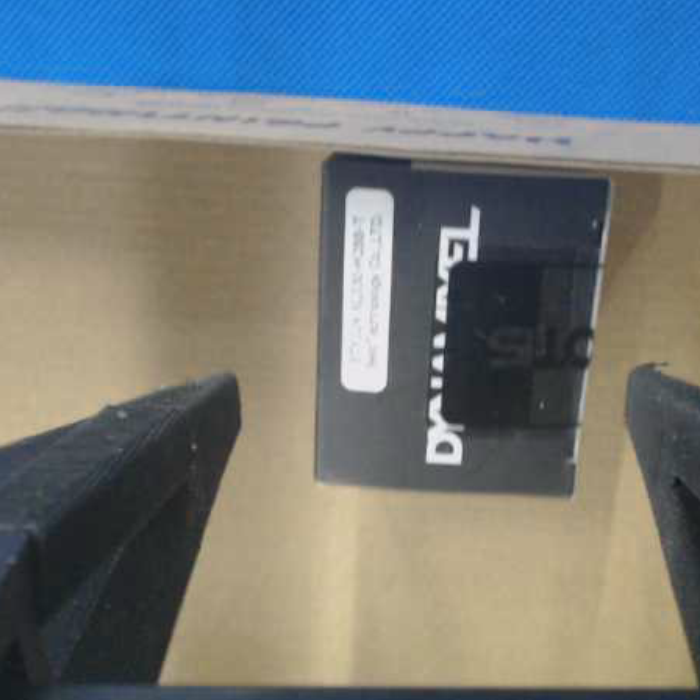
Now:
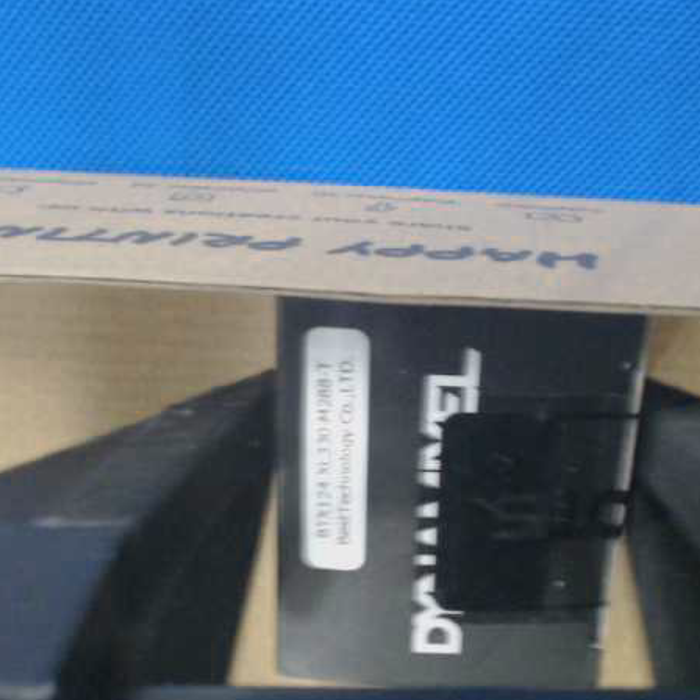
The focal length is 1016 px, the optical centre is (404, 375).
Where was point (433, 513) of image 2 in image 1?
[442, 344]
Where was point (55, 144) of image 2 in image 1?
[130, 65]
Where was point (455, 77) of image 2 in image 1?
[462, 12]
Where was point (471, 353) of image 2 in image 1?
[473, 211]
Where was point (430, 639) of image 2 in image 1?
[439, 450]
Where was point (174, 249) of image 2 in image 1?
[240, 125]
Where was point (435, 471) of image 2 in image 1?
[443, 308]
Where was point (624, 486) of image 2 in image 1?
[592, 325]
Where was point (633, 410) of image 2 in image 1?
[600, 260]
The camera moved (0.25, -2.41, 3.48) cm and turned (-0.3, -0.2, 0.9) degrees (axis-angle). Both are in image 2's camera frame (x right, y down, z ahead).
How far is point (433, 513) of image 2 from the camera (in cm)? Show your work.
Match in image 1: (442, 344)
Lens distortion: small
Corrected for the turn = (442, 344) rotated by (0.3, 0.2, -0.9) degrees = (445, 338)
Disparity in y = 338 − 513 = -175 px
Pixels from centre = 338 − 375 = -37 px
Depth = (focal length × move down − pixels from centre × move ahead) ÷ disparity = (1016 × (-2.41) − (-37) × 3.48) ÷ (-175) = (-2448.56 − (-128.76)) ÷ (-175) = -2319.8 ÷ (-175) = 13.3 cm
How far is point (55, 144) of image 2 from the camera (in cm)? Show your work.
Match in image 1: (130, 65)
Lens distortion: small
Corrected for the turn = (130, 65) rotated by (0.3, 0.2, -0.9) degrees = (128, 64)
Disparity in y = 64 − 144 = -80 px
Pixels from centre = 64 − 375 = -311 px
Depth = (focal length × move down − pixels from centre × move ahead) ÷ disparity = (1016 × (-2.41) − (-311) × 3.48) ÷ (-80) = (-2448.56 − (-1082.28)) ÷ (-80) = -1366.28 ÷ (-80) = 17.1 cm
